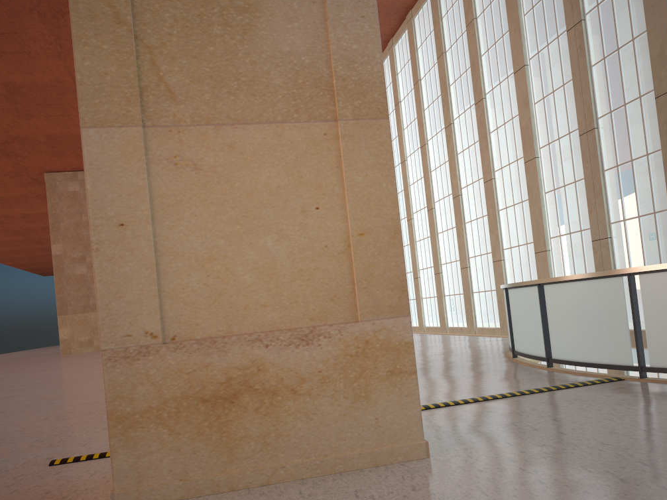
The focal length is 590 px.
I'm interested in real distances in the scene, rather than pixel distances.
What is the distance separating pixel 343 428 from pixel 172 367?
176 centimetres

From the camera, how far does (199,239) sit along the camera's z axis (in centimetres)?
567

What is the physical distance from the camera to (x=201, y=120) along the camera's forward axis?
582 cm

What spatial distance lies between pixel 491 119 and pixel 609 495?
22.8 meters

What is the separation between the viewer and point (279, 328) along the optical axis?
5.73 m

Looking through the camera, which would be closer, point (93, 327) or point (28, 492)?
point (28, 492)

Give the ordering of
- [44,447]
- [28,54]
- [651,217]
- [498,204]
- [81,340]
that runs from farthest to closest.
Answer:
[81,340] → [28,54] → [498,204] → [651,217] → [44,447]

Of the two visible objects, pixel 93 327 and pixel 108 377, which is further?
pixel 93 327

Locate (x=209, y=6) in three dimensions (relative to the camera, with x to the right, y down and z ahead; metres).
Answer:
(-1.23, -2.39, 5.97)

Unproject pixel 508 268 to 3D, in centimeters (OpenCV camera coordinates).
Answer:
(738, 78, 2480)

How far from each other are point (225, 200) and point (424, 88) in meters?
28.3

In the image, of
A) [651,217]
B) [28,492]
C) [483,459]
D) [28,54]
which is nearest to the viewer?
[483,459]

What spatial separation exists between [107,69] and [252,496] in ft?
13.7

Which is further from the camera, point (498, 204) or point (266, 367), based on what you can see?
point (498, 204)

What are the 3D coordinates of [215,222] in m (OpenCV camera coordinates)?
(-1.14, -0.26, 5.73)

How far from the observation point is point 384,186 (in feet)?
20.1

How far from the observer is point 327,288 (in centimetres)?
589

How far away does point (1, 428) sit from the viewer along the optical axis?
1108 centimetres

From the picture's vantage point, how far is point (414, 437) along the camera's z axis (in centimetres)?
587

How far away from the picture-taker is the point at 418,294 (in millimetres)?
34597

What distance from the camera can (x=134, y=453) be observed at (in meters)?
5.27

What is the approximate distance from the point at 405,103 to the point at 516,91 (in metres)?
12.4

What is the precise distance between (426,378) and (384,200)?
6723 mm
